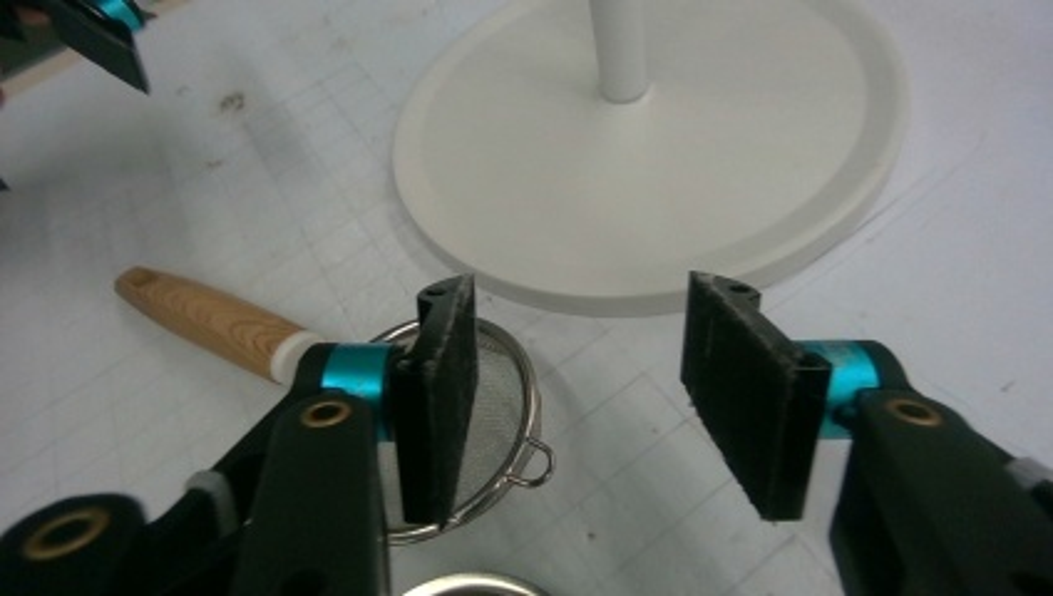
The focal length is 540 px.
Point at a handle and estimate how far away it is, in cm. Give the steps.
Position in the image: (209, 316)
Endpoints: (201, 344), (226, 293)
Size in the image = √((226 − 201)² + (344 − 293)²) = 57 px
Actual size ≈ 2.0 cm
Distance = focal length × actual size ÷ size in the image = 540 × 2.0 ÷ 57 = 18.9 cm
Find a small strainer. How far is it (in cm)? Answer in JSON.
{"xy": [502, 443], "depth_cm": 16.4}
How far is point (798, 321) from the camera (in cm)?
16.4
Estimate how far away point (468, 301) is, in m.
0.106
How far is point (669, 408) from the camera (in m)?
0.158
